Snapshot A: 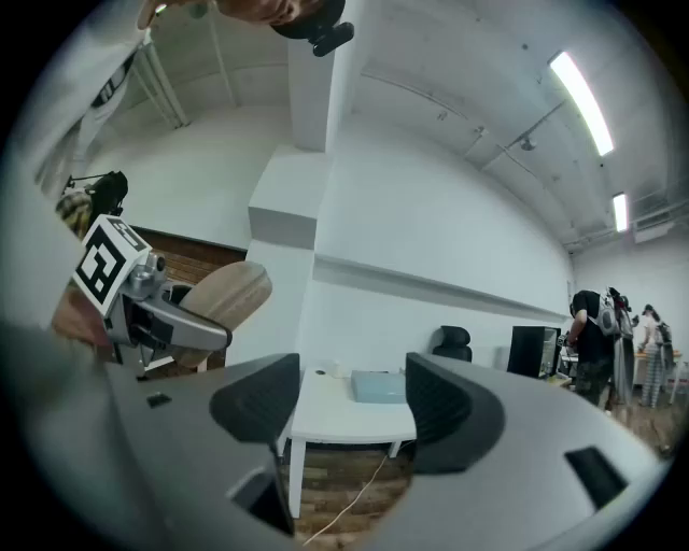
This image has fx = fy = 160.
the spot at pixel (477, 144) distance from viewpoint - 1.24 m.
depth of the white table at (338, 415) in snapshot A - 0.52 m.
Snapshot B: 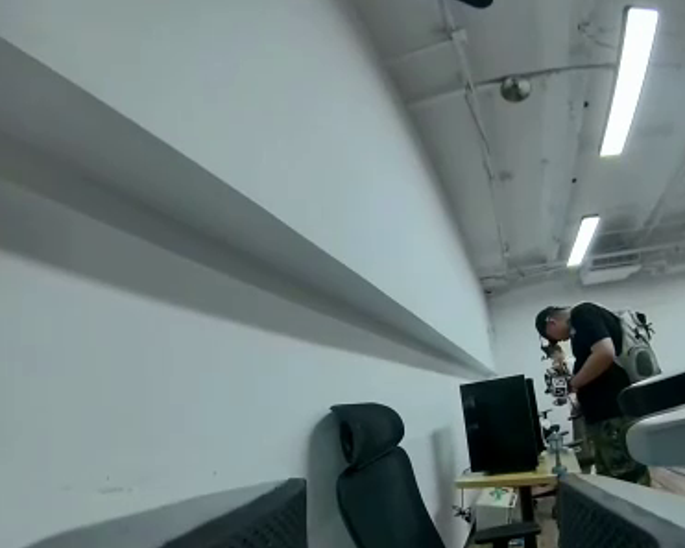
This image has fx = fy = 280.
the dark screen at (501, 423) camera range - 1.09 m.
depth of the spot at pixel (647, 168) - 2.06 m.
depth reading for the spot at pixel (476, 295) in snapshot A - 1.38 m.
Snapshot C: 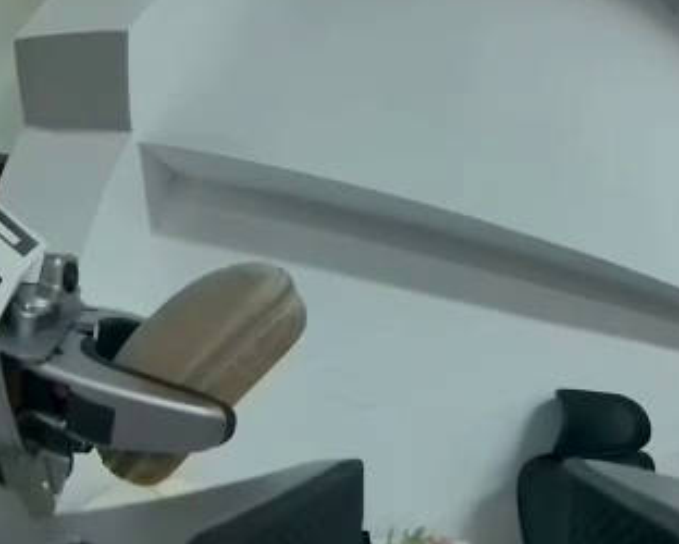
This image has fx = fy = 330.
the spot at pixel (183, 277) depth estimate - 0.81 m.
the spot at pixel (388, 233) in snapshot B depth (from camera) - 1.05 m.
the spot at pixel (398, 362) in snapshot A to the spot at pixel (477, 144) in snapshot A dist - 2.38 m.
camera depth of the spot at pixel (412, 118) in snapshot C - 0.69 m.
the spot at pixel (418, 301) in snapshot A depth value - 1.25 m.
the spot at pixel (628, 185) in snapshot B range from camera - 2.35 m.
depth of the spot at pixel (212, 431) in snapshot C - 0.16 m.
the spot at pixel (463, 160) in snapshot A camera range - 1.51 m.
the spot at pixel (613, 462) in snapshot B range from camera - 0.65 m.
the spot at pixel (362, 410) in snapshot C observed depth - 0.73 m.
